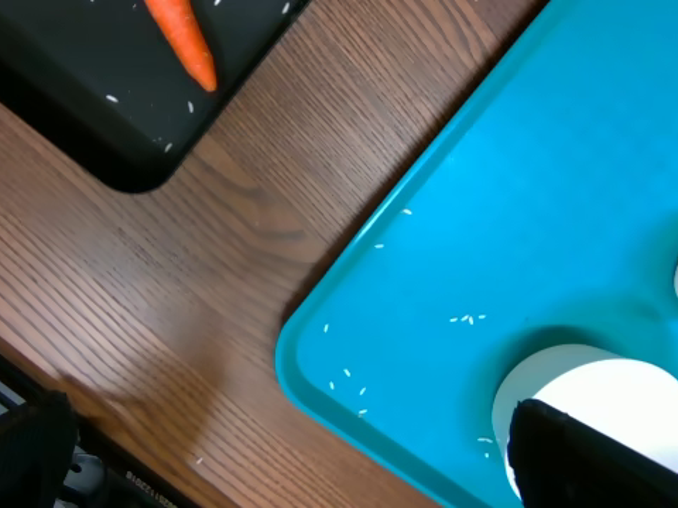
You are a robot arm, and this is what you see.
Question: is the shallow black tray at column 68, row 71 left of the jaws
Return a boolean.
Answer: True

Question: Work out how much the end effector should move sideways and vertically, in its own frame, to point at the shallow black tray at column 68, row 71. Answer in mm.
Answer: 129 mm left, then 52 mm up

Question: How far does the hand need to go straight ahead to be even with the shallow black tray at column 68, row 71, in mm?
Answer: Around 210 mm

